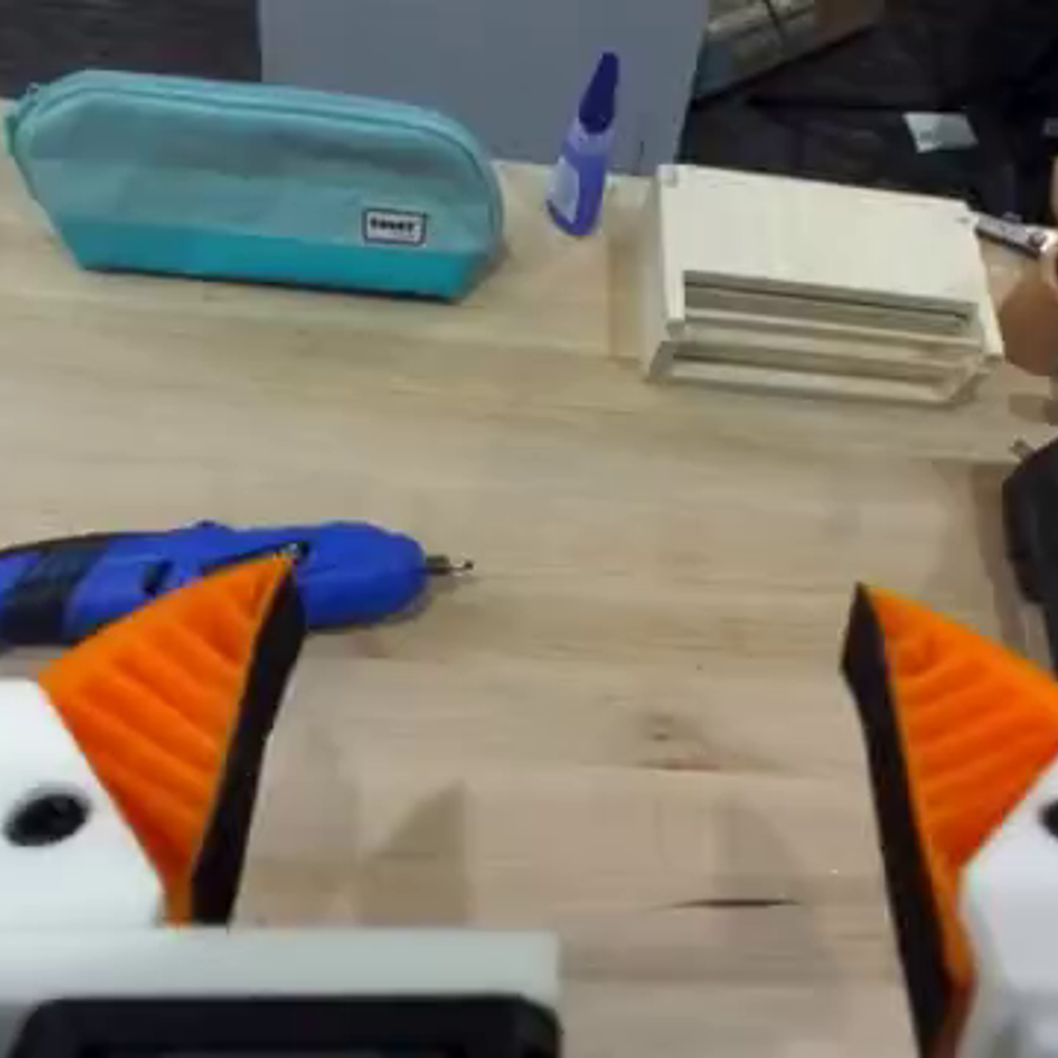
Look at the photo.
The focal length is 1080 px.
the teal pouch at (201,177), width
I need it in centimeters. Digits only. 10.2
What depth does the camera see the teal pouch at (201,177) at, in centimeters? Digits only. 54.5
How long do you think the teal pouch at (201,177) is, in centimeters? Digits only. 24.5
